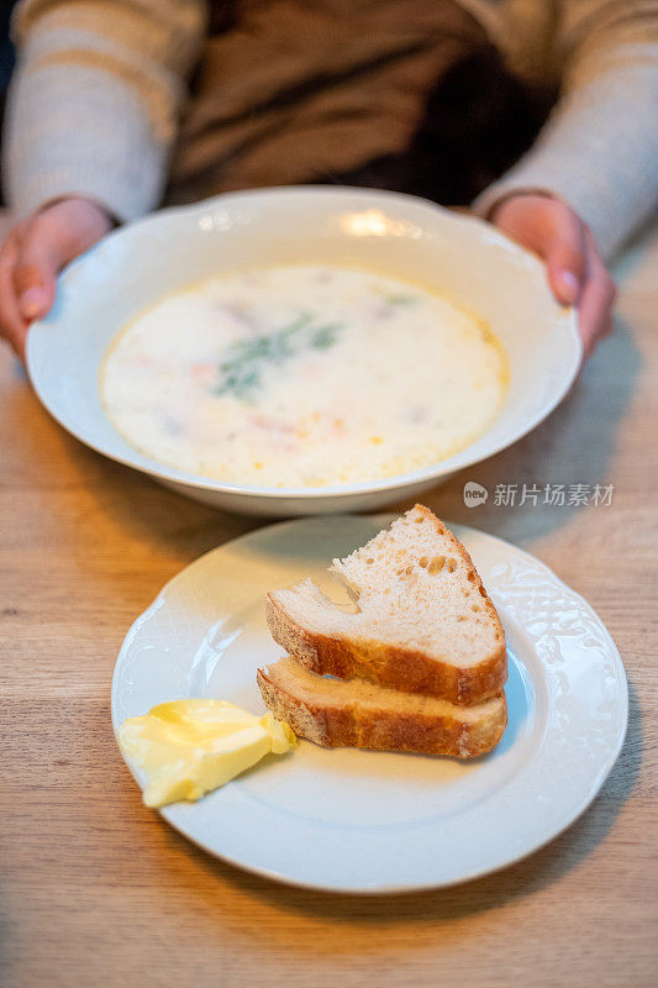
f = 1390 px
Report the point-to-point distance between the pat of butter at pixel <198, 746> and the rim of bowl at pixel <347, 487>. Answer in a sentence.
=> The straight-line distance between the pat of butter at pixel <198, 746> and the rim of bowl at pixel <347, 487> is 11.9 cm.
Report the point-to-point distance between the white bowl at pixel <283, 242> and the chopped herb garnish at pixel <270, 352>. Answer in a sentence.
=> The straight-line distance between the white bowl at pixel <283, 242> and the chopped herb garnish at pixel <270, 352> is 8.8 cm.
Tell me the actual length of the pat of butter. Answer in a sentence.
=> Judging from the image, the pat of butter is about 5.7 cm long.
